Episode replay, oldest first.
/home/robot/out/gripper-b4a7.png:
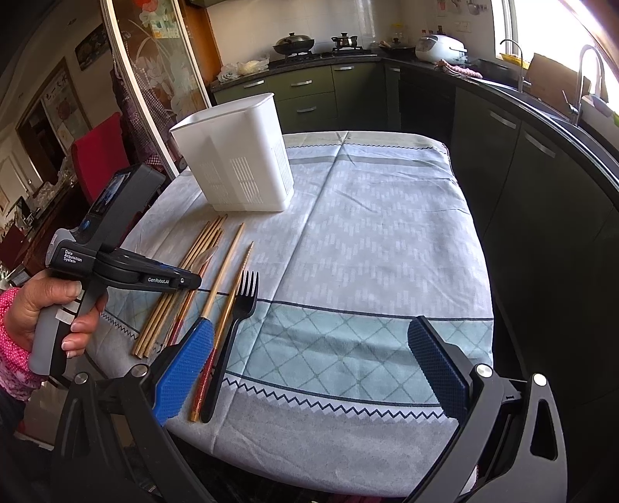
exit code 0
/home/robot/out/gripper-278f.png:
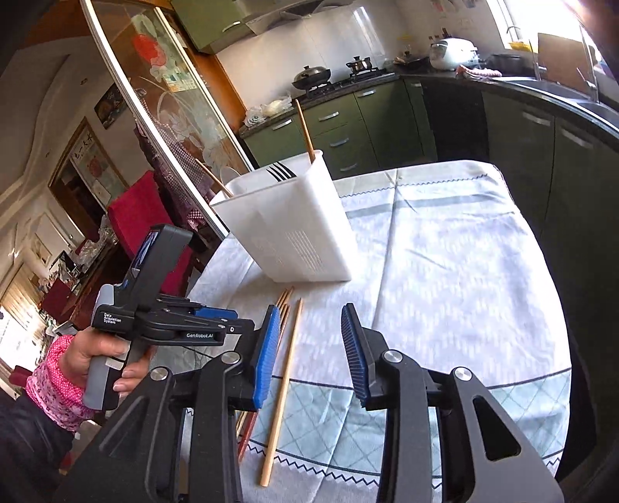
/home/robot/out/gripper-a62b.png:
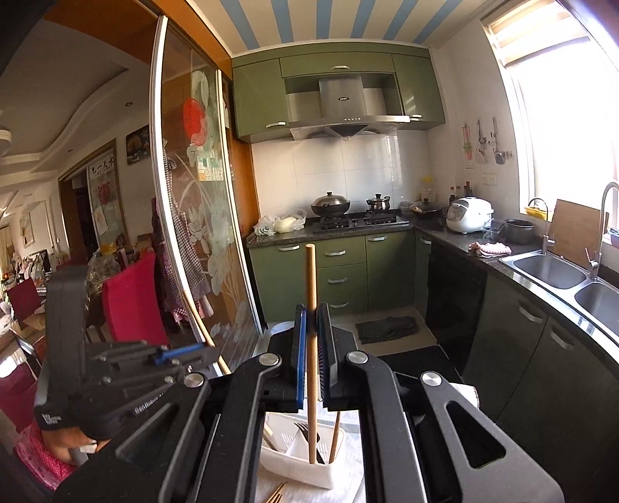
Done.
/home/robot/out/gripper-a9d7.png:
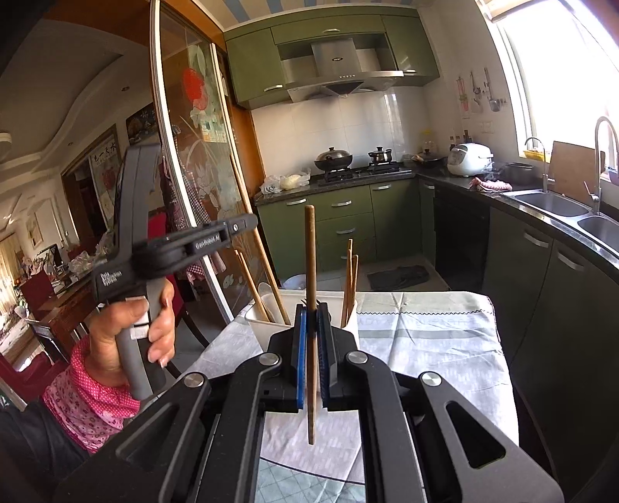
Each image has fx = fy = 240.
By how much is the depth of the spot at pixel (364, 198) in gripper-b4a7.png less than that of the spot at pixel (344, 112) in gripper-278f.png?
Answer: 1.163 metres
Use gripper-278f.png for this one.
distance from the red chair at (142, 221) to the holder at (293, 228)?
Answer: 1.045 metres
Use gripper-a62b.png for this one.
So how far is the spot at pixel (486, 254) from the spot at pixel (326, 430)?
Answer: 1.054 metres
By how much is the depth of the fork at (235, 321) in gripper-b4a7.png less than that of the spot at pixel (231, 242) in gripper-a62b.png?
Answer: 1.328 metres
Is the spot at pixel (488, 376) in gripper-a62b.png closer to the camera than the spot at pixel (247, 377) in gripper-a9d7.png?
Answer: No
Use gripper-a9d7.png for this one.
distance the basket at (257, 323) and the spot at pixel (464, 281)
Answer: 1.369 metres
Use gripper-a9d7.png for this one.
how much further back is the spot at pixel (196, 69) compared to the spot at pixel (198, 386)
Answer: 0.933 metres
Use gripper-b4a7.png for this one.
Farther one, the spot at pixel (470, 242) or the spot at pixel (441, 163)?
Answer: The spot at pixel (441, 163)
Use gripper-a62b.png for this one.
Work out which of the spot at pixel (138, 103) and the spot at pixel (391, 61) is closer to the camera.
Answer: The spot at pixel (391, 61)
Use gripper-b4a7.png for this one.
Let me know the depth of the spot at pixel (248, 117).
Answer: 0.222 metres
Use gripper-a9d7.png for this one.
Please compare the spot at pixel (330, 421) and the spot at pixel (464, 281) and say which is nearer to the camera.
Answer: The spot at pixel (330, 421)
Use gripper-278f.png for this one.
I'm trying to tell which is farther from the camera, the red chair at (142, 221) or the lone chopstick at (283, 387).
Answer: The red chair
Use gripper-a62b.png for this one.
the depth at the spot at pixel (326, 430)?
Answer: 0.270 metres
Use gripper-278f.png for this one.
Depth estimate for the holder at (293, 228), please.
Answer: 0.261 metres
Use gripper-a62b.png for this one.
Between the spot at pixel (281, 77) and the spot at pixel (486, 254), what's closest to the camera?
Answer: The spot at pixel (486, 254)
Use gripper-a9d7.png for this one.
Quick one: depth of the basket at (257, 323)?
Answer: 0.303 metres
